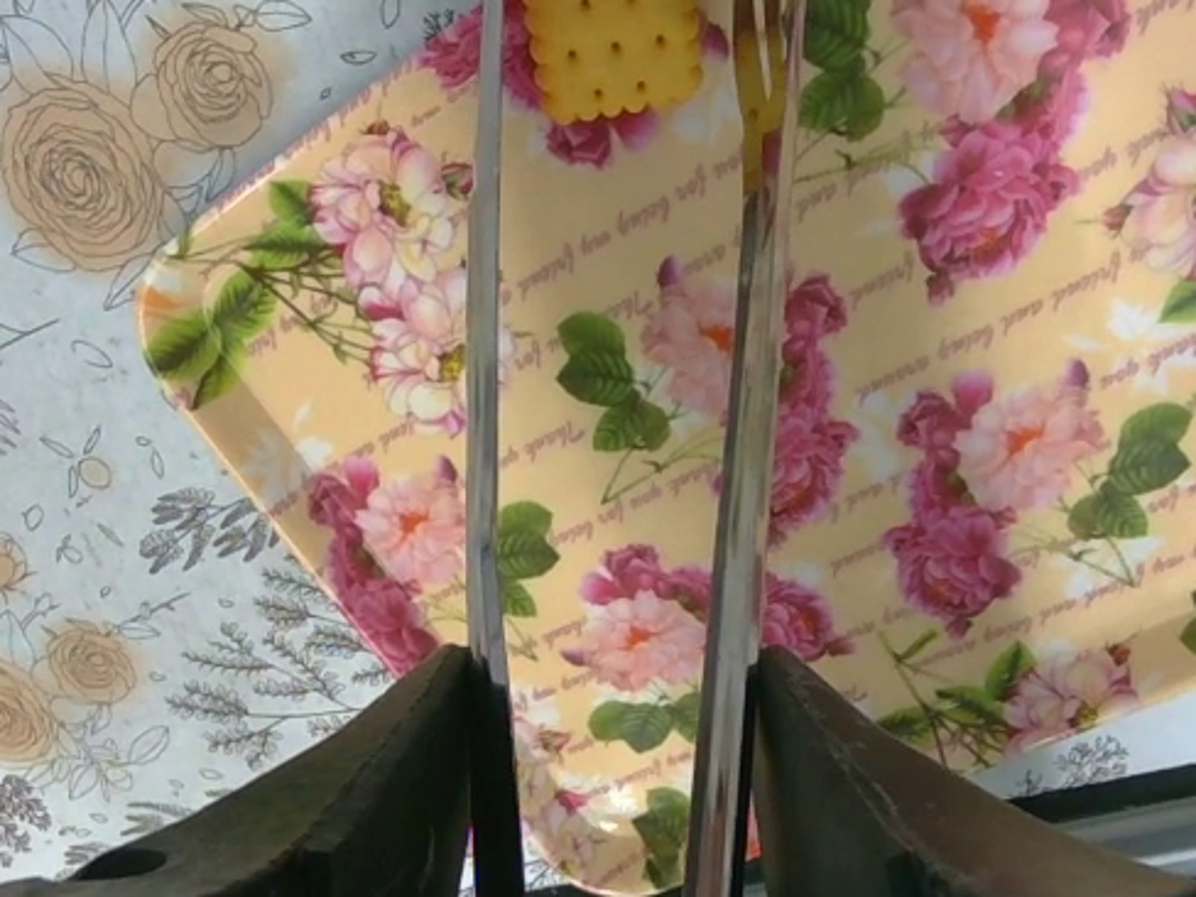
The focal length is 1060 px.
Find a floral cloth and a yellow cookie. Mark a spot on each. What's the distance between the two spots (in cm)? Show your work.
Floral cloth: pixel (1162, 427), depth ≈ 24.1 cm
Yellow cookie: pixel (611, 25), depth ≈ 20.4 cm
Difference in the image plane ≈ 14.6 cm
Depth difference = 24.1 - 20.4 = 3.7 cm
Total distance = √(difference in the image plane² + depth difference²) = √(14.6² + 3.7²) = 15.1 cm
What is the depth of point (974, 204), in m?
0.223
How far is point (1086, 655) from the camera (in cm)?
27.1
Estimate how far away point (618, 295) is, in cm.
24.1
